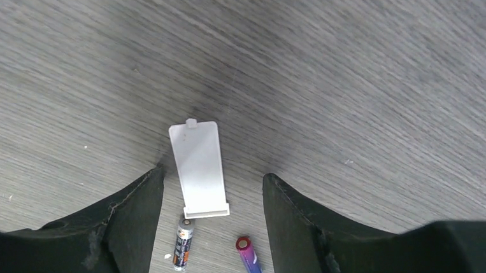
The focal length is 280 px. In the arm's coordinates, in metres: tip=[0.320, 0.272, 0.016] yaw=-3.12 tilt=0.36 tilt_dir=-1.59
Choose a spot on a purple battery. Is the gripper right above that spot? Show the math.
Purple battery: at (244, 247)
Where the gripper would land: (211, 173)
Gap right in the image ~ 0.021 m
Gap up in the image ~ -0.054 m
Image right, in the arm's axes = (cos(yaw), sin(yaw)) = (cos(-3.12), sin(-3.12)) = (-1.000, -0.022)
Image up, in the arm's axes = (-sin(yaw), cos(yaw)) = (0.022, -1.000)
Move = gap right * image right + gap up * image up = 0.021 * (-1.000, -0.022) + (-0.054) * (0.022, -1.000) = (-0.022, 0.054) m
Target = tip + move = (0.320, 0.272) + (-0.022, 0.054) = (0.298, 0.326) m
Distance to move = sqrt((-0.022)**2 + 0.054**2) = 0.058 m
Lined up (within 0.02 m)? 0.058 >= 0.02, so no
